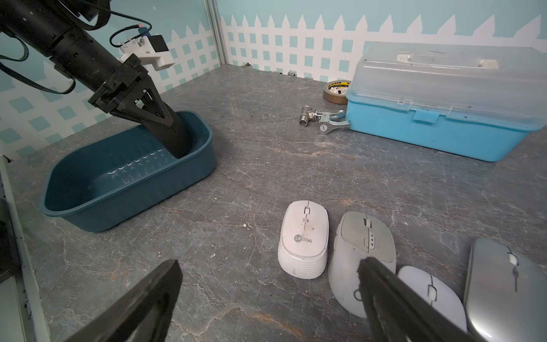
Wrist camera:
Is the list [the grey mouse at (x=493, y=276), the glossy white mouse at (x=304, y=227)] already sorted by image x from largest to smallest, with x growing rightward?
yes

If the picture were reflected across its vertical centre line, is the grey mouse at (x=493, y=276) then to the right or left of the glossy white mouse at (x=304, y=227)?
left

